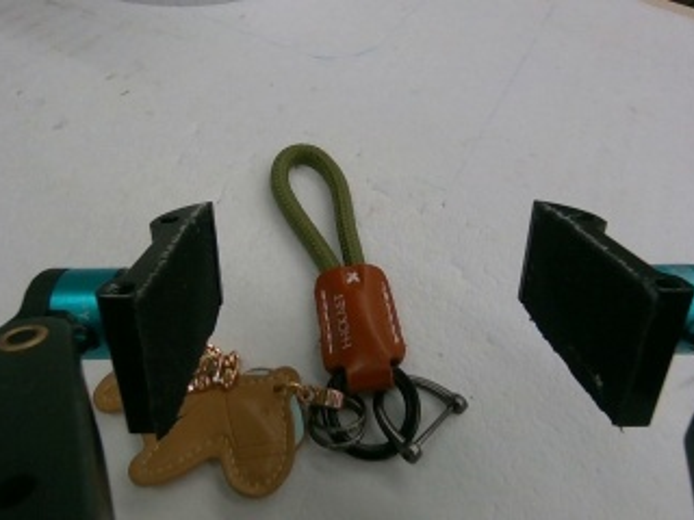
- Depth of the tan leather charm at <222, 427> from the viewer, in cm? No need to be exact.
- ~12 cm.
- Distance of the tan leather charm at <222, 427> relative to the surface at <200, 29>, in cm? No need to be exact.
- ~21 cm.
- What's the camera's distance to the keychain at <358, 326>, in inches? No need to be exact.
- ~5 in.
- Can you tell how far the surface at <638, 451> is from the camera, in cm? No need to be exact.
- ~13 cm.
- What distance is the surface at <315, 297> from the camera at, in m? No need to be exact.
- ~0.15 m.
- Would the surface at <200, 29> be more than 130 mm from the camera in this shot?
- Yes.
